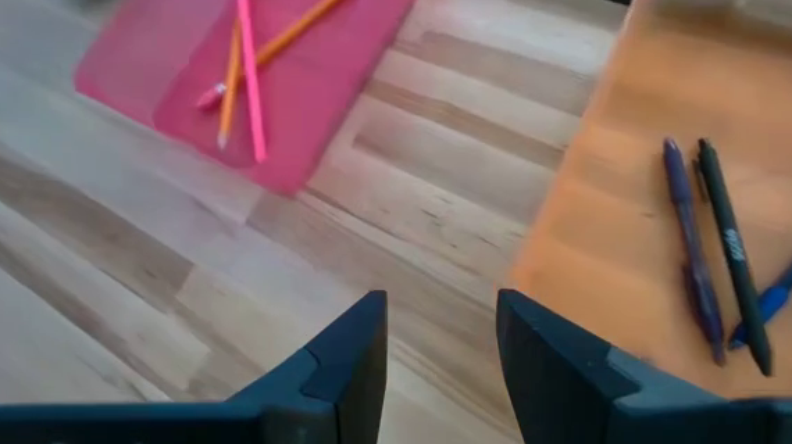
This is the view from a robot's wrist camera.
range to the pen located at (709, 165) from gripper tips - 10.1 in
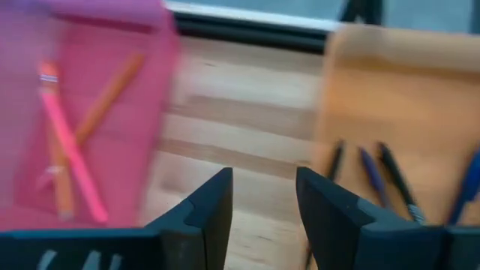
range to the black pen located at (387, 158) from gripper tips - 7.3 in
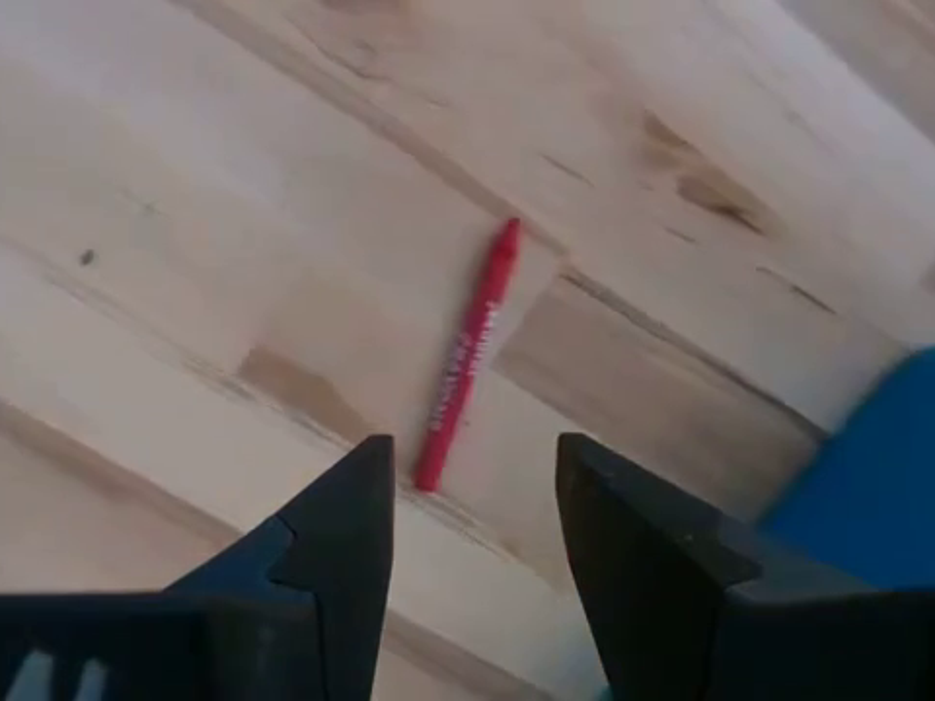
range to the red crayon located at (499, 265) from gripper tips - 3.6 in
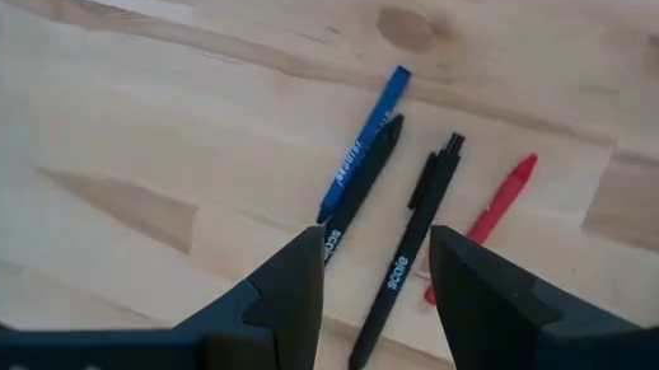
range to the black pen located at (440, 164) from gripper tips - 3.8 in
